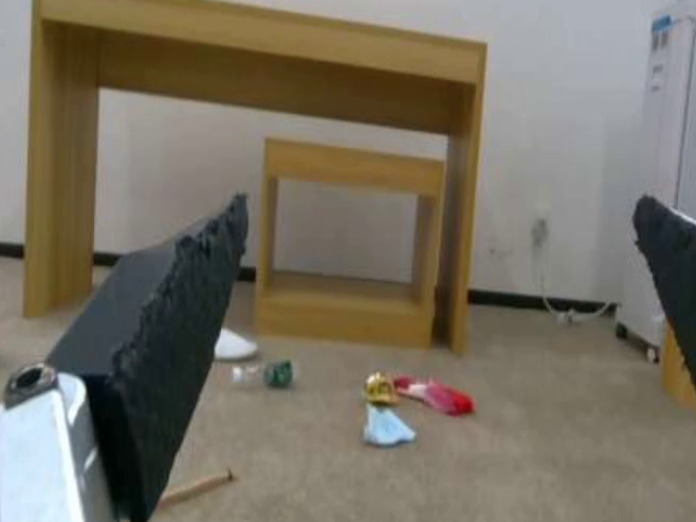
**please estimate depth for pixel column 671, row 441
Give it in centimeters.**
About 124.2 cm.

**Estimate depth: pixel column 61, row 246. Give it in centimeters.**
About 173.3 cm.

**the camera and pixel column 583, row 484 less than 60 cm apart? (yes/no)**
No.

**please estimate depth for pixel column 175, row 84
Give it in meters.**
About 1.861 m.

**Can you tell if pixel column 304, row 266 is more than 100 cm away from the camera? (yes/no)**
Yes.

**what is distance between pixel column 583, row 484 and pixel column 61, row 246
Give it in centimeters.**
About 161.3 cm.

